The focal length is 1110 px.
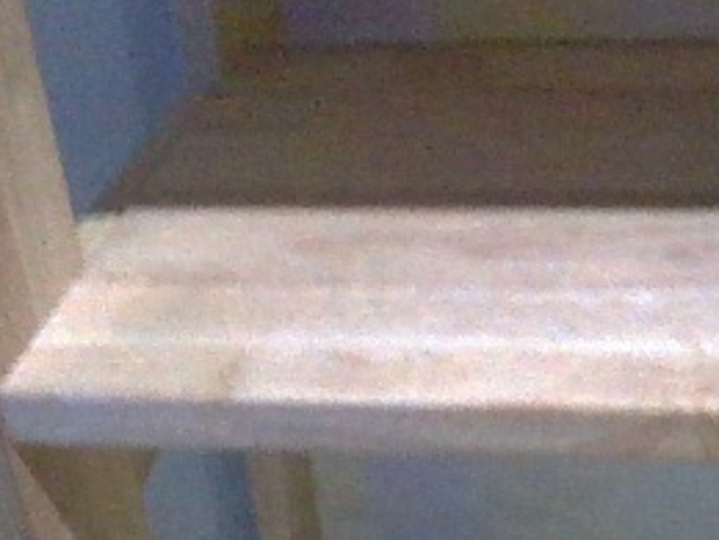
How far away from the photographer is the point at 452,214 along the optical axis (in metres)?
0.349

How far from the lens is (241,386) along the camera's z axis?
0.268 m

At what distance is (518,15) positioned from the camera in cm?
49.7

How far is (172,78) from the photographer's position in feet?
1.770

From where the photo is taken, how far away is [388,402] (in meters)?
0.261

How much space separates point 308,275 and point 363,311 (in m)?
0.026

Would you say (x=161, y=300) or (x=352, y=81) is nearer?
(x=161, y=300)

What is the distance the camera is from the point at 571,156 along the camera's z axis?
38.6 centimetres

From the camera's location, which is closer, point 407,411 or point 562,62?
point 407,411

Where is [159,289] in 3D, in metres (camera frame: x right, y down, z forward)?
(-0.056, 0.006, 0.314)

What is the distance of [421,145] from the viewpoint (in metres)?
0.406

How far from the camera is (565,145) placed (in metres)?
0.398

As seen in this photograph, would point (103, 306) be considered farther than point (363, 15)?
No

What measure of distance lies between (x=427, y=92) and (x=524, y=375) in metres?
0.212

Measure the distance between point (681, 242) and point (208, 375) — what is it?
0.145m

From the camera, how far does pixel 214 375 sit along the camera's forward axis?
27.3 centimetres

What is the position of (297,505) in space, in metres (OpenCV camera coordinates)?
(-0.036, 0.139, 0.649)

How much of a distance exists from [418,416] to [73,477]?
4.26 inches

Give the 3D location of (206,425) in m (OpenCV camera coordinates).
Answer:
(-0.037, 0.038, 0.268)

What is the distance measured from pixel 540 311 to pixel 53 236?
0.132 metres

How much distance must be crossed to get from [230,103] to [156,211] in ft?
0.353
